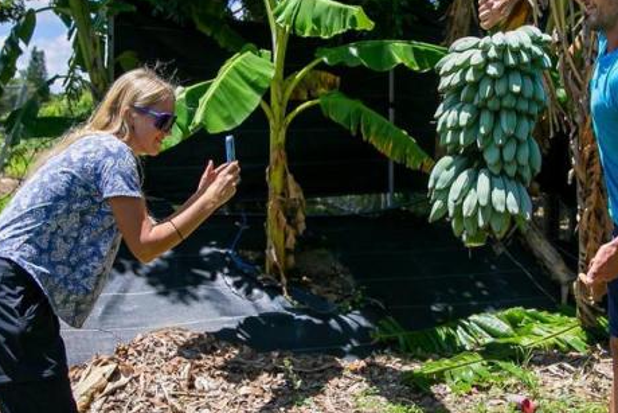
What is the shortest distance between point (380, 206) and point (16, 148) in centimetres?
449

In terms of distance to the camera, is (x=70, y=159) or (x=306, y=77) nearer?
(x=70, y=159)

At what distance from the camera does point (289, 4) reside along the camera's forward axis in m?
5.29

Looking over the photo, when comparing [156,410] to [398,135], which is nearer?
[156,410]

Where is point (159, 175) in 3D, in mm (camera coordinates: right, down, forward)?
(-1329, -272, 7588)

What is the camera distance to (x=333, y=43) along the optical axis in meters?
7.87

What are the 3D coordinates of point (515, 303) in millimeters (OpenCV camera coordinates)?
(1594, 748, 6420)

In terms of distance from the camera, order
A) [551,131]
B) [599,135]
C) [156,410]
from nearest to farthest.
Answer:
[599,135]
[156,410]
[551,131]

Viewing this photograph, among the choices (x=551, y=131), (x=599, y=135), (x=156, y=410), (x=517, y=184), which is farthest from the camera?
(x=551, y=131)

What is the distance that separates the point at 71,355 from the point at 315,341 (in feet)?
5.19

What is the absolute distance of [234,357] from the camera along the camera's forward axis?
5.43 m

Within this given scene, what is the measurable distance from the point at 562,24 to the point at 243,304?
9.72ft

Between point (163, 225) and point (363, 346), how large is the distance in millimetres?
3059

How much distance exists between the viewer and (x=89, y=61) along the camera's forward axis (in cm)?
807

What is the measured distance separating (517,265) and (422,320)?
3.93 feet

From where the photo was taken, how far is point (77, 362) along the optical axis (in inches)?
209

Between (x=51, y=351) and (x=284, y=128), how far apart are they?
3493 mm

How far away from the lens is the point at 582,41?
15.8 feet

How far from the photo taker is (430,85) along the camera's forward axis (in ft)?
27.4

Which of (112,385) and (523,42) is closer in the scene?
(523,42)

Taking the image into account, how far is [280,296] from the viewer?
247 inches

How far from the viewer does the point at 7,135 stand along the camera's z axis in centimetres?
749

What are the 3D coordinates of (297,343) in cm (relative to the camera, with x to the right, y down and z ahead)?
(-8, 94, 573)
